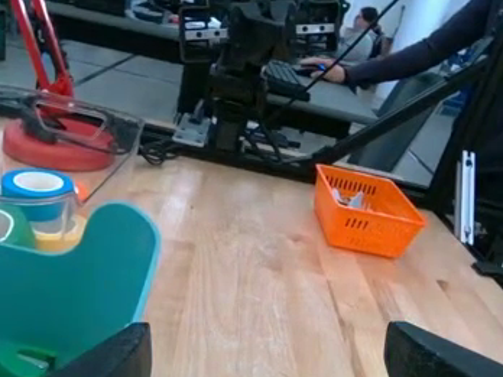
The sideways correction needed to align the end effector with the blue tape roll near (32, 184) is eighteen centimetres left.
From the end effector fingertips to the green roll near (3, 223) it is twenty-three centimetres.
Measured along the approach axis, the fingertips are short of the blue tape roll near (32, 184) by thirty-one centimetres.
